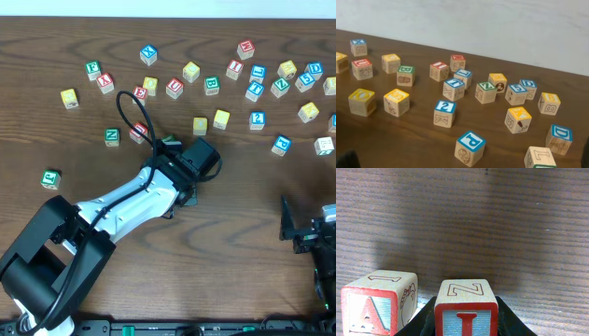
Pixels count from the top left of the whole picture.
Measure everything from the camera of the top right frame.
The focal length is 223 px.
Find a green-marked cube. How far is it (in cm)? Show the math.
Position in the image: (540, 162)
Edge pixels: (524, 162), (555, 164)
Size in the image = √((555 - 524)² + (164 - 162)²) = 31 px
Real size ≈ 4.2 cm
Distance = focal length · real size / size in the image = 223 · 4.2 / 31 = 30.2 cm
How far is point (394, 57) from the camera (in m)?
0.469
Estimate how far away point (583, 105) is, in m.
0.477
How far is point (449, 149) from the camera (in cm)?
32.2
